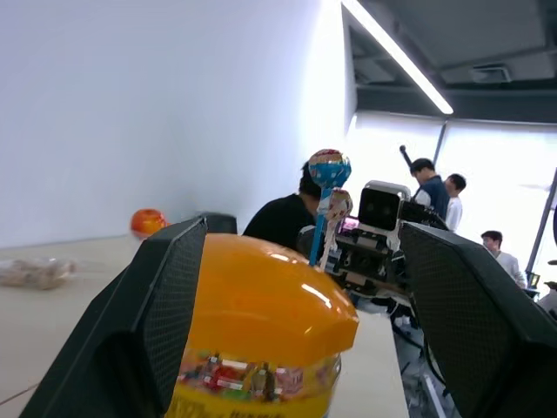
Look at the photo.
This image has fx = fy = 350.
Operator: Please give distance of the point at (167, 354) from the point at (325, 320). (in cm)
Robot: About 12.1 centimeters.
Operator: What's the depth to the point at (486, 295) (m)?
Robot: Its depth is about 0.064 meters.
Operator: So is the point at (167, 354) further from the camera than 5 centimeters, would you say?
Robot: Yes.
